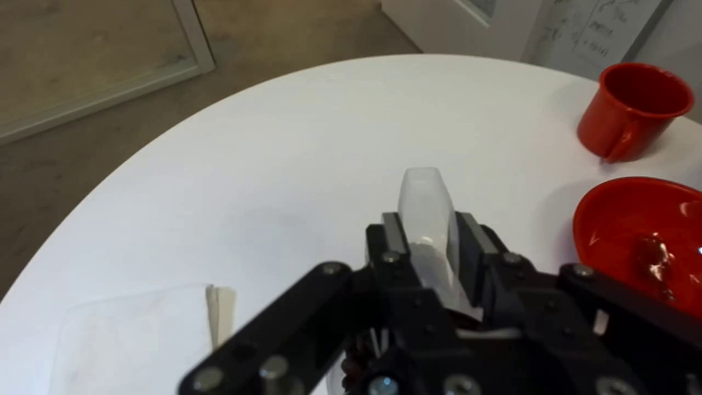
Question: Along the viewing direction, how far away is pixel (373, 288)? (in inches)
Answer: 4.7 inches

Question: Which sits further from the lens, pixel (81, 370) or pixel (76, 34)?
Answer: Pixel (76, 34)

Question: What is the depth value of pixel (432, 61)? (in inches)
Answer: 23.7 inches

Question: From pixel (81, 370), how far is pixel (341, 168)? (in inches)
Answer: 13.0 inches

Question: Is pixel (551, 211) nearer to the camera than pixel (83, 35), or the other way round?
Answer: Pixel (551, 211)

